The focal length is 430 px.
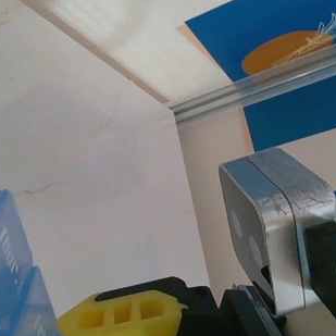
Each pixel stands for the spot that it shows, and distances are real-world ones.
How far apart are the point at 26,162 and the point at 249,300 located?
0.30 m

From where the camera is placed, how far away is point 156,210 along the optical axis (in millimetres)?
651

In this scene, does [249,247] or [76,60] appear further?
[76,60]

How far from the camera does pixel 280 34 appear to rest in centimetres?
70.8

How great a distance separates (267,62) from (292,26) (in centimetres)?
10.8

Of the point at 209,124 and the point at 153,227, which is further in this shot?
the point at 209,124

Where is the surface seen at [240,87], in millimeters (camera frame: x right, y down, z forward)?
(143, -158, 846)

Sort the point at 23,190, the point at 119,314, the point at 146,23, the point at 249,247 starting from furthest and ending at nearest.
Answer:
the point at 146,23 → the point at 23,190 → the point at 119,314 → the point at 249,247

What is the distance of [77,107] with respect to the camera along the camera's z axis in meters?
0.53

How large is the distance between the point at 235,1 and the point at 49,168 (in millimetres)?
356

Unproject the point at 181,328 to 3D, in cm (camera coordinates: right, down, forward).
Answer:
(0.5, 6.2, 16.4)

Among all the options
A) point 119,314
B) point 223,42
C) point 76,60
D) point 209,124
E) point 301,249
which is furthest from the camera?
point 209,124

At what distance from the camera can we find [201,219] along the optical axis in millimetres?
849

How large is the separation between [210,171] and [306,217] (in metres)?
0.75

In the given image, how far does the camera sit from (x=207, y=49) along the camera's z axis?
2.325ft

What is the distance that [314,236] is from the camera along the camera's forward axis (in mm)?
115

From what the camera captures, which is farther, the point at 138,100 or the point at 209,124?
the point at 209,124

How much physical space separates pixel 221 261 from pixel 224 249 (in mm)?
24

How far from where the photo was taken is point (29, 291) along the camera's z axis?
12.8cm

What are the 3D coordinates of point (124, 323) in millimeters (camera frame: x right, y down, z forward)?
(-17, 60, 164)

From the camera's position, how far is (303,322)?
0.507 feet

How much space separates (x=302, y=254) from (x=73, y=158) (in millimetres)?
396

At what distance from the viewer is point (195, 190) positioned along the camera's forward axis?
866 mm
